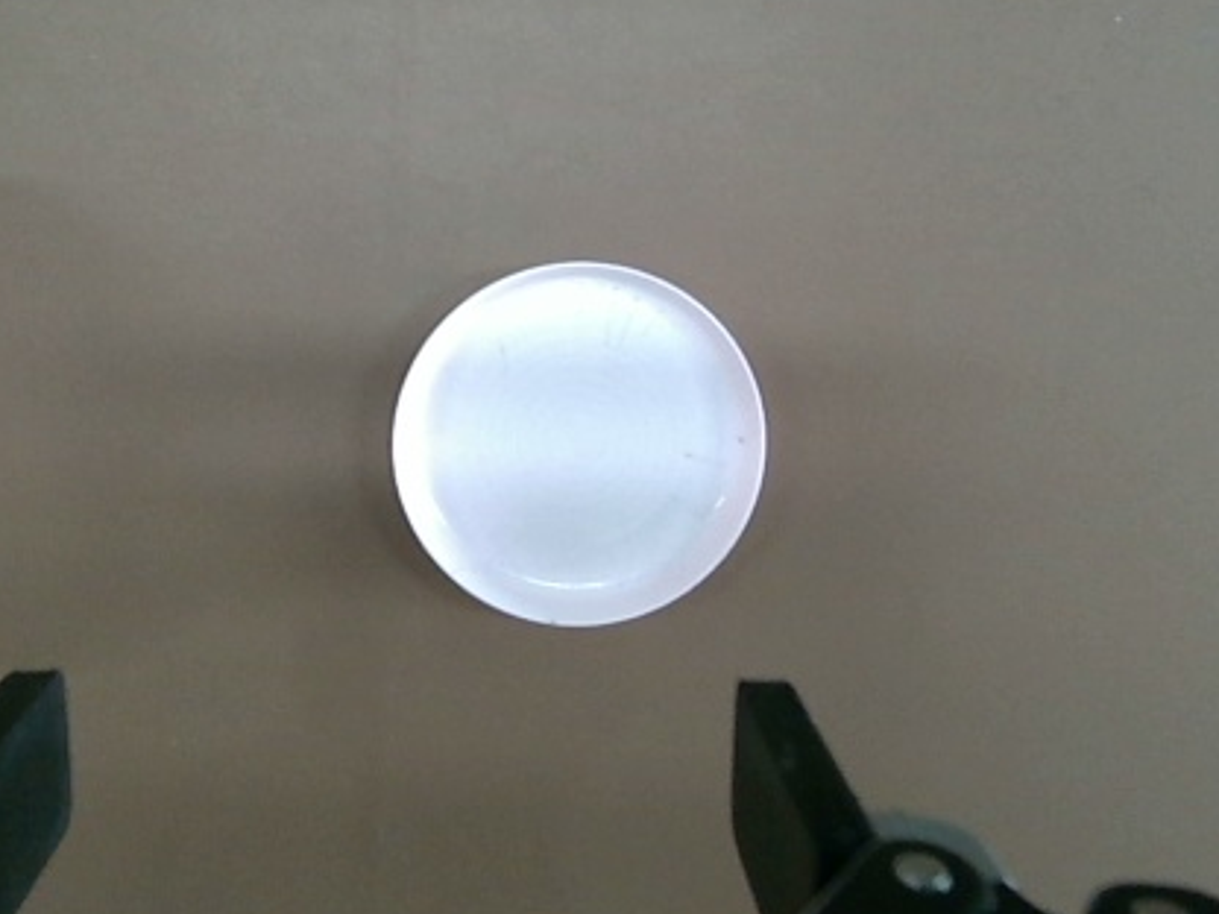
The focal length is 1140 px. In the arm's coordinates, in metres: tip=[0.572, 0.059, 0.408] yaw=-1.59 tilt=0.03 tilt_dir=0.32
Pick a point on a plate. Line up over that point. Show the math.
Plate: pixel (581, 423)
Going straight down, the gripper lands at: (467, 345)
Error right in the picture ≈ 0.057 m
Error up in the picture ≈ -0.041 m
Picture right, in the arm's axes = (cos(yaw), sin(yaw)) = (cos(-1.59), sin(-1.59)) = (-0.019, -1.000)
Picture up, in the arm's axes = (-sin(yaw), cos(yaw)) = (1.000, -0.019)
Move = error right · picture right + error up · picture up = 0.057 · (-0.019, -1.000) + (-0.041) · (1.000, -0.019) = (-0.042, -0.056) m
Goal = tip + move = (0.572, 0.059) + (-0.042, -0.056) = (0.530, 0.003) m
Length of the move = √((-0.042)² + (-0.056)²) = 0.070 m
Lined up before the move (within 0.02 m)? 0.070 ≥ 0.02, so no
